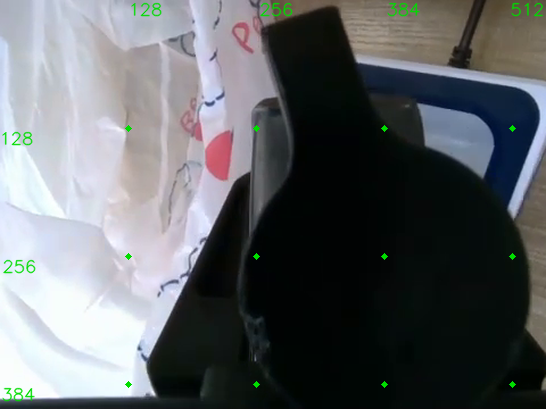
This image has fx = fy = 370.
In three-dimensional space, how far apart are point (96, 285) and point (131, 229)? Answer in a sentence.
It comes to 2.4 inches.
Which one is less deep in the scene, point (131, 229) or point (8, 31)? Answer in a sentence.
Point (8, 31) is nearer.
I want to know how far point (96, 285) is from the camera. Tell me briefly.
Approximately 11.2 inches.
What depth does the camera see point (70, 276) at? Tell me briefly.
Around 10.7 inches.
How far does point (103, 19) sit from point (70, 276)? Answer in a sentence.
That's roughly 7.8 inches.
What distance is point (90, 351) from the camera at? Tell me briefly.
Somewhere near 10.4 inches.
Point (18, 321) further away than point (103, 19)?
no
